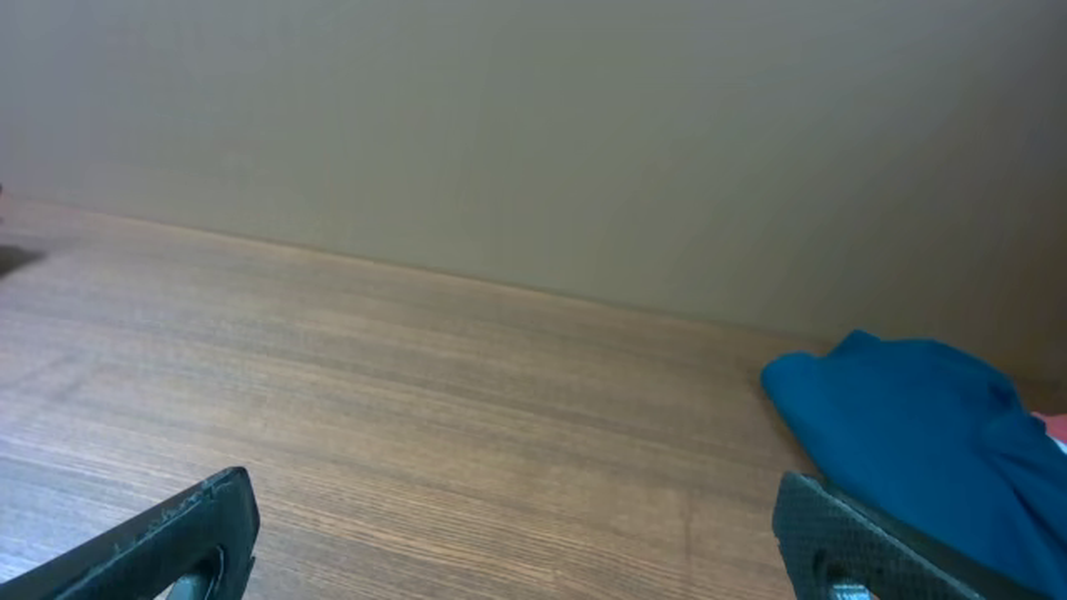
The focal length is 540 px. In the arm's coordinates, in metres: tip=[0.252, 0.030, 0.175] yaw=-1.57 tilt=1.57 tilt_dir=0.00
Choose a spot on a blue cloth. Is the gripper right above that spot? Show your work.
Blue cloth: at (912, 425)
Going straight down, the gripper lands: below the picture
Error right in the picture ≈ 0.320 m
Error up in the picture ≈ 0.267 m
Picture right, in the arm's axes = (cos(yaw), sin(yaw)) = (cos(-1.57), sin(-1.57)) = (0.001, -1.000)
Picture up, in the arm's axes = (-sin(yaw), cos(yaw)) = (1.000, 0.001)
Move = error right × picture right + error up × picture up = 0.320 × (0.001, -1.000) + 0.267 × (1.000, 0.001) = (0.267, -0.320) m
Goal = tip + move = (0.252, 0.030) + (0.267, -0.320) = (0.519, -0.290) m
Length of the move = √(0.267² + (-0.320)²) = 0.417 m
Lined up (within 0.02 m)? 0.417 ≥ 0.02, so no
